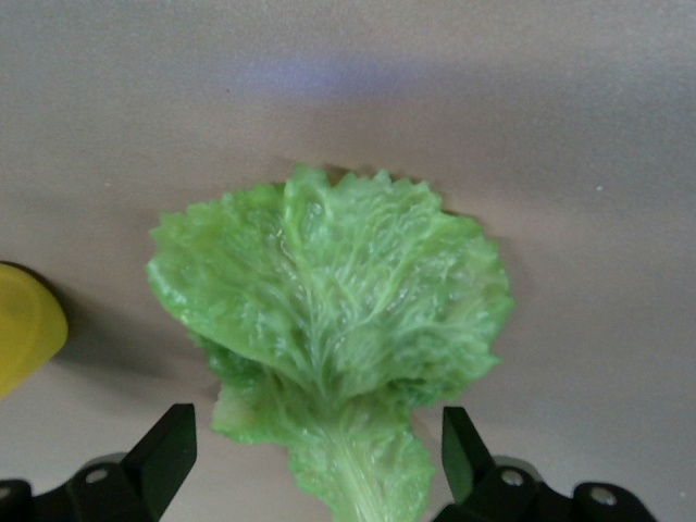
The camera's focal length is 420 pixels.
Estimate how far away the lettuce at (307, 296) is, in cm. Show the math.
True size ≈ 10.7 cm
Endpoints: (188, 206), (441, 398)
Size in pixels = √((441 − 188)² + (398 − 206)²) = 318 px
Distance = focal length × true size / size in pixels = 420 × 10.7 / 318 = 14.1 cm
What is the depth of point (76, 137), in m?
0.136
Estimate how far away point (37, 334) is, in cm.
15.8
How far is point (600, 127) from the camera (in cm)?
11.4
